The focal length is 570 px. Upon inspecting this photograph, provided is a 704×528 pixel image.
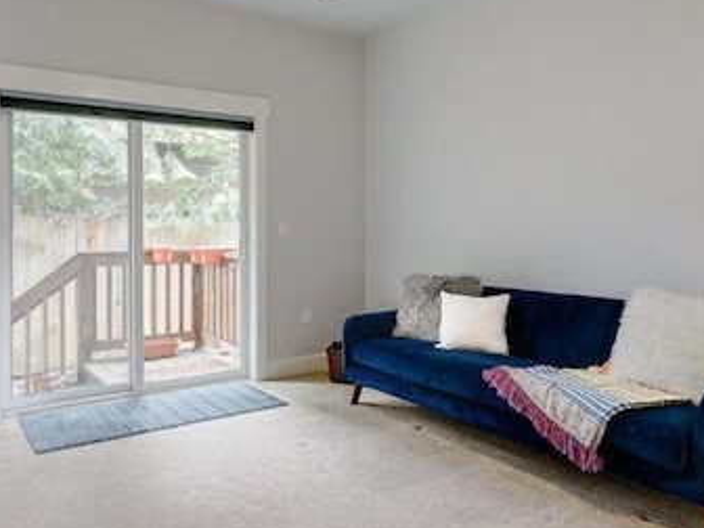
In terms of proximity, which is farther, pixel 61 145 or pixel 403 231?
pixel 403 231

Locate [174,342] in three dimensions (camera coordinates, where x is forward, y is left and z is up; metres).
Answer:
(4.10, 1.33, -0.58)

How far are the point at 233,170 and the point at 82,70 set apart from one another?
1307mm

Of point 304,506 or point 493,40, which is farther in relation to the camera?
point 493,40

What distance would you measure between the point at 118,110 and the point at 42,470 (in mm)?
2249

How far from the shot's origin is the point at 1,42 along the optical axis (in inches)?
118

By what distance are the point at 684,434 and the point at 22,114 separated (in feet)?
11.9

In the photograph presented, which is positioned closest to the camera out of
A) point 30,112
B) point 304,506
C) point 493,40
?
point 304,506

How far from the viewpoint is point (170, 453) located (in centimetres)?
286

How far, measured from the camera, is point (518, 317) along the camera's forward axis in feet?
11.7

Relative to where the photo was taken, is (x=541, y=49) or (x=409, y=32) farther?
(x=409, y=32)

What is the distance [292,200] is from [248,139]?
22.9 inches

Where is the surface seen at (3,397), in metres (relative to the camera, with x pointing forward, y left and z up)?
(3.17, 2.11, -0.81)

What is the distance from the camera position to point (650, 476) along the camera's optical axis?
2474 mm

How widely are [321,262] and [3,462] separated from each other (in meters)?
2.70

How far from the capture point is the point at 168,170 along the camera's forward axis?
12.7 ft

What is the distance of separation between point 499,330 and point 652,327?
79 centimetres

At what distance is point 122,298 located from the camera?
147 inches

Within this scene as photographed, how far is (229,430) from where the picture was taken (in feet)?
10.6

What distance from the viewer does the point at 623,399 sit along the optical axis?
2.56 meters

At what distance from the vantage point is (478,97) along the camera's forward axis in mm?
4041

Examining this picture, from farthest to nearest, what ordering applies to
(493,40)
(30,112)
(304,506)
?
(493,40)
(30,112)
(304,506)

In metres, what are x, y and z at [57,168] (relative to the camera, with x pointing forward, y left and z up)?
(3.37, 1.90, 0.61)
